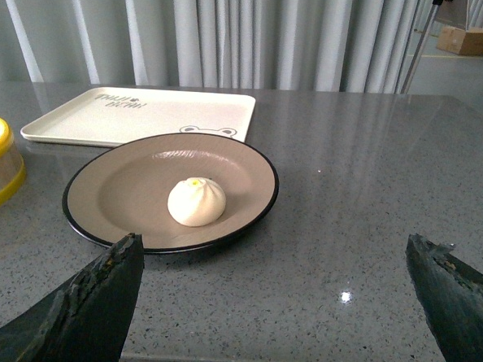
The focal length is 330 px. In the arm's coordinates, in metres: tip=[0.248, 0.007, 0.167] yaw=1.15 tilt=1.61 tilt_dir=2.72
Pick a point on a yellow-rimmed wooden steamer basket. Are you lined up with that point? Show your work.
Yellow-rimmed wooden steamer basket: pixel (3, 172)
Where the gripper would land if lowered vertically: below the picture
Offset right in the picture ≈ -0.295 m
Offset up in the picture ≈ 0.259 m
Picture right, in the arm's axes = (cos(yaw), sin(yaw)) = (cos(1.15), sin(1.15)) = (0.408, 0.913)
Picture up, in the arm's axes = (-sin(yaw), cos(yaw)) = (-0.913, 0.408)
Move = offset right × picture right + offset up × picture up = -0.295 × (0.408, 0.913) + 0.259 × (-0.913, 0.408) = (-0.357, -0.164) m
Target = tip + move = (0.248, 0.007) + (-0.357, -0.164) = (-0.109, -0.157) m
Length of the move = √((-0.357)² + (-0.164)²) = 0.393 m
Lined up (within 0.02 m)? 0.393 ≥ 0.02, so no
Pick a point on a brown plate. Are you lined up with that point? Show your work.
Brown plate: pixel (115, 197)
Where the gripper would land if lowered vertically: below the picture
Offset right in the picture ≈ -0.150 m
Offset up in the picture ≈ 0.225 m
Picture right, in the arm's axes = (cos(yaw), sin(yaw)) = (cos(1.15), sin(1.15)) = (0.408, 0.913)
Picture up, in the arm's axes = (-sin(yaw), cos(yaw)) = (-0.913, 0.408)
Move = offset right × picture right + offset up × picture up = -0.150 × (0.408, 0.913) + 0.225 × (-0.913, 0.408) = (-0.267, -0.045) m
Target = tip + move = (0.248, 0.007) + (-0.267, -0.045) = (-0.019, -0.038) m
Length of the move = √((-0.267)² + (-0.045)²) = 0.271 m
Lined up (within 0.02 m)? 0.271 ≥ 0.02, so no
